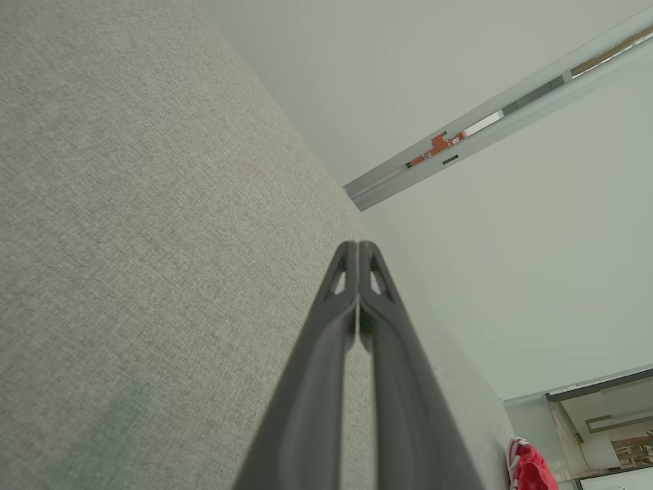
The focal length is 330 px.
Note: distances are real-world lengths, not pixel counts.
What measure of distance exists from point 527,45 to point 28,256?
0.746m

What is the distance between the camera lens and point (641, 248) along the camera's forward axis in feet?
2.445

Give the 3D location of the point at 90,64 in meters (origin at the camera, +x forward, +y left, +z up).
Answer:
(0.203, 0.145, 0.111)

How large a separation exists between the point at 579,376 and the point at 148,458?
1329mm

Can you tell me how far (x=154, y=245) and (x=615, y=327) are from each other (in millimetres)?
1200

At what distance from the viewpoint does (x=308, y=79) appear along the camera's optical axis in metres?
0.665

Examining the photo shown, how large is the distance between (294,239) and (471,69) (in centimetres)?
54.7

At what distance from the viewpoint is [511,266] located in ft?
2.748

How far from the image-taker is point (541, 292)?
34.31 inches

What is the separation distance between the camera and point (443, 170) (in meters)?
0.721

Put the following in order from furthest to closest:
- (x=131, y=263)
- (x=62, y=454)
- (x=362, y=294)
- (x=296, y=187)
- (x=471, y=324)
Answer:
(x=471, y=324) > (x=296, y=187) > (x=131, y=263) > (x=62, y=454) > (x=362, y=294)

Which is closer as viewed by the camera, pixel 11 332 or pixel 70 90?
pixel 11 332

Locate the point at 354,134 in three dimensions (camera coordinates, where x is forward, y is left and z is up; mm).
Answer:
(719, -63, 243)

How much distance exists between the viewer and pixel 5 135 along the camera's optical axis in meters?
0.152

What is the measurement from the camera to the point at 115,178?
0.186 metres

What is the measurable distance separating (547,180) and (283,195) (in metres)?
0.656

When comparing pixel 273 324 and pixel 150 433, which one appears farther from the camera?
pixel 273 324

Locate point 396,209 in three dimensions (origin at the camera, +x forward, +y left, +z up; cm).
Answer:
(79.9, -17.1, 8.6)

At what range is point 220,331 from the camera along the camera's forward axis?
0.199 m

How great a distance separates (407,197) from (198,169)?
61.0 centimetres

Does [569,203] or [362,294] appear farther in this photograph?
[569,203]

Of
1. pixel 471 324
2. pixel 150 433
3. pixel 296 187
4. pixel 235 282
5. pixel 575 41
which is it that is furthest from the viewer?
pixel 471 324

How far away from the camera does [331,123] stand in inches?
28.04
